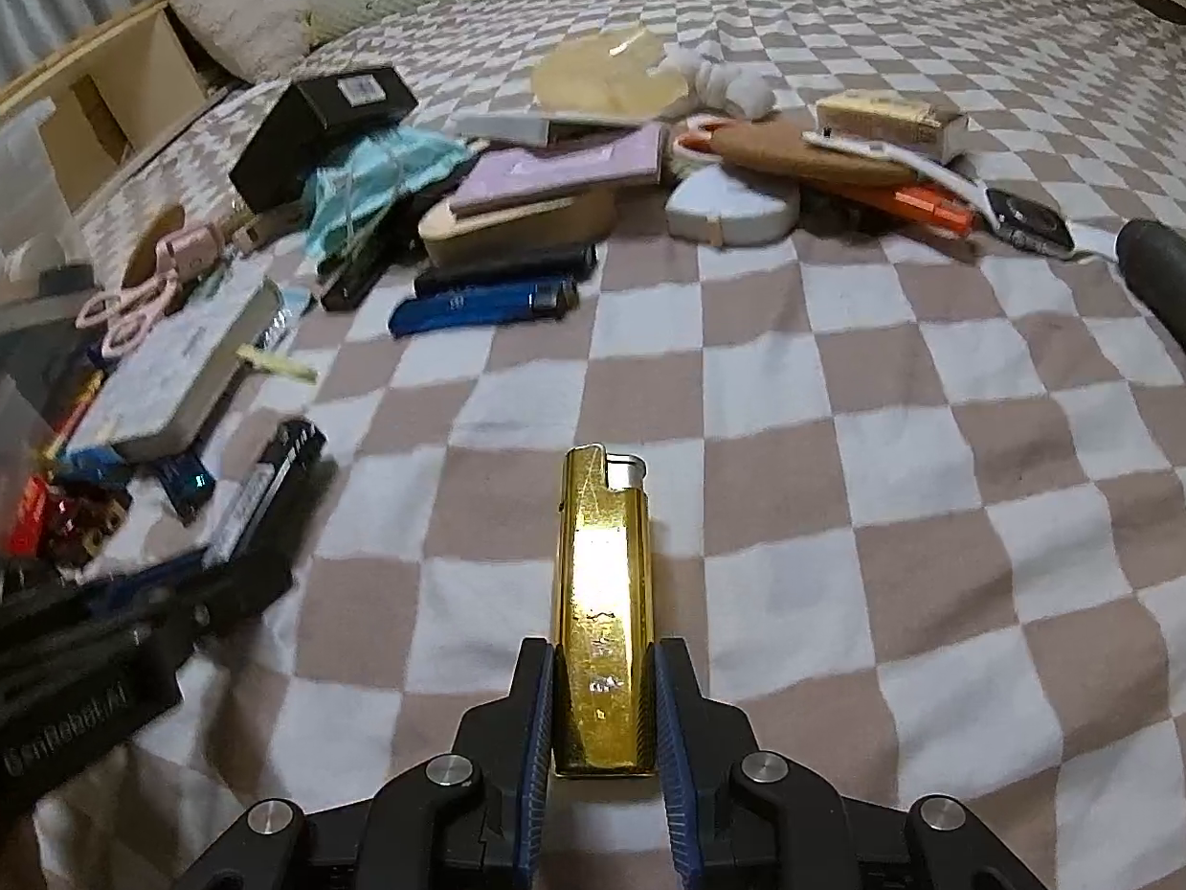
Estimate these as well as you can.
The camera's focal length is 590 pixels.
**Question:** If this were one lens of a stereo pair, which would show the larger disparity between left and right images: the gold lighter @ 604,596 or the watch?
**Answer:** The gold lighter

**Question:** Split the photo with one vertical cut so the black lighter @ 269,490 and the watch land in different parts: is the black lighter @ 269,490 in the left or right part?
**Answer:** Left

**Question:** With y growing downward, would a filter keeping objects whose y is greater than the y of the watch keep the black lighter @ 269,490?
**Answer:** Yes

**Question:** Looking from the camera, where would a wedge on the watch stop it from drifting sideways into the black lighter @ 269,490, right or left?
**Answer:** Left

**Question:** Suppose the gold lighter @ 604,596 were placed in the watch's spot. Would it appear smaller in the camera image than it does now?
**Answer:** Yes

